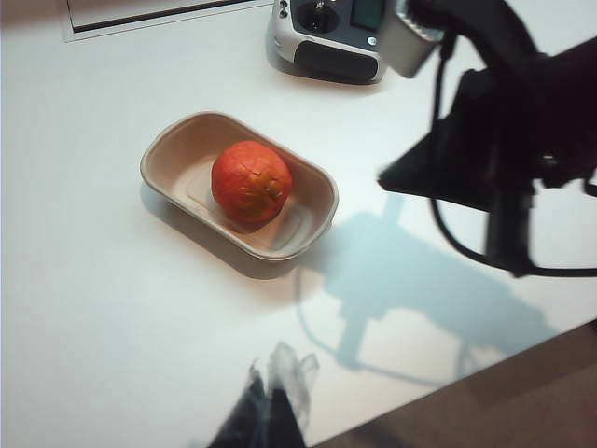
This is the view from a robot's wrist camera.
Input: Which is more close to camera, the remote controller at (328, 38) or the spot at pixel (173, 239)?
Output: The spot at pixel (173, 239)
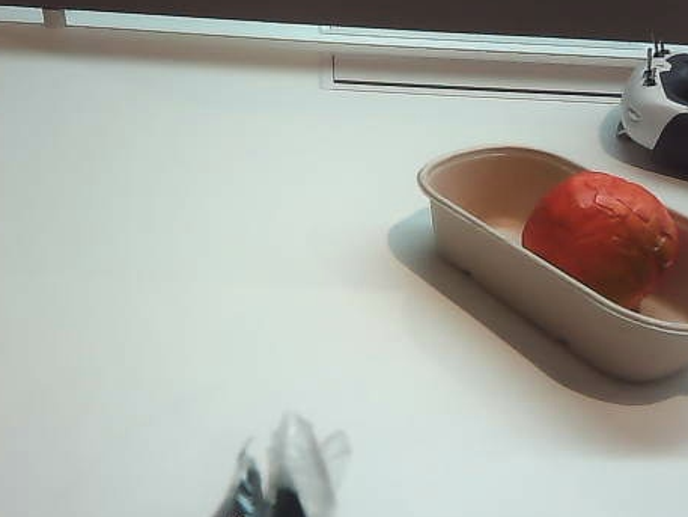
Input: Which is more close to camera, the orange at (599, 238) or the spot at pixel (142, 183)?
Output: The orange at (599, 238)
